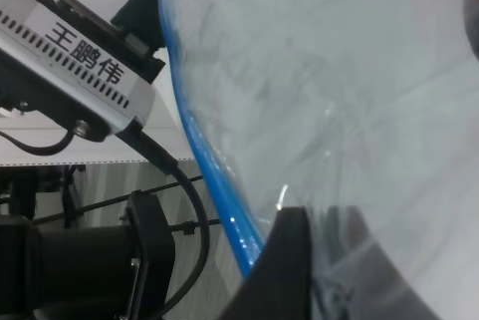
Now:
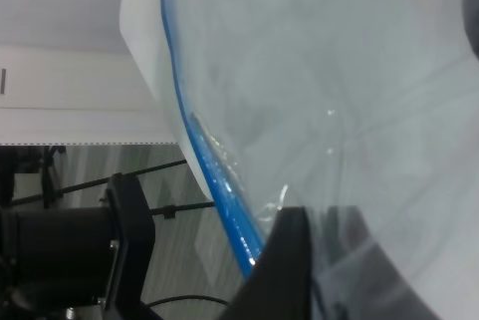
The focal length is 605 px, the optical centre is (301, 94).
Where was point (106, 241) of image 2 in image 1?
[127, 260]
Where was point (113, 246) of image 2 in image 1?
[133, 264]
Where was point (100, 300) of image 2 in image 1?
[122, 319]
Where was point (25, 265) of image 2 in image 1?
[47, 285]
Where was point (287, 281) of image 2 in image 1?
on the gripper
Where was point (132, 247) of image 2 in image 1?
[153, 265]
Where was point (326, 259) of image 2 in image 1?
on the gripper
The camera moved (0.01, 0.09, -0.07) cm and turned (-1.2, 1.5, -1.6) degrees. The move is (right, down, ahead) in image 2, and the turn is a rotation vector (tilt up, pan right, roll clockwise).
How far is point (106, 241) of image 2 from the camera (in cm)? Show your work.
Match in image 1: (127, 260)
Lens distortion: small
With the camera's turn undone = (127, 260) rotated by (1.2, -1.5, 1.6) degrees = (106, 243)
Parallax in y = 243 - 241 = 2 px, too small to triangulate
Estimated depth ≈ 61.8 cm
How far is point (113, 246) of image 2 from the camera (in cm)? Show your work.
Match in image 1: (133, 264)
Lens distortion: small
With the camera's turn undone = (133, 264) rotated by (1.2, -1.5, 1.6) degrees = (112, 247)
Parallax in x = 112 - 113 = -1 px, too small to triangulate
Estimated depth ≈ 61.7 cm
